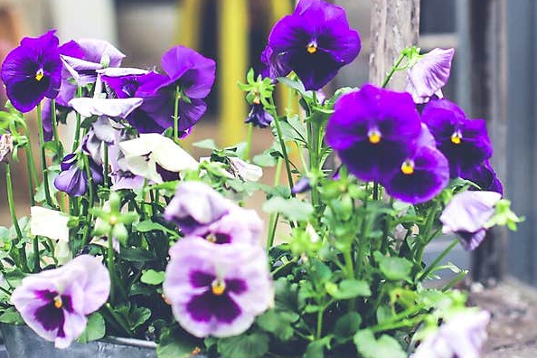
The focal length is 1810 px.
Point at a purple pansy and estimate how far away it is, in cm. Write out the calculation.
Pixel: (217, 287)
Edges: (164, 277), (272, 294)
Size in the image = sqrt((272 - 164)^2 + (294 - 277)^2) = 109 px
Actual size ≈ 6.1 cm
Depth = focal length * actual size / size in the image = 1810 * 6.1 / 109 = 101.3 cm
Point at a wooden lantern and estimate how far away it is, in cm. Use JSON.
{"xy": [395, 16], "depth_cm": 116.2}
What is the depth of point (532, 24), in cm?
148.1
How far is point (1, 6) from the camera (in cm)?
165.3
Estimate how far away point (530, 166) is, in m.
1.48
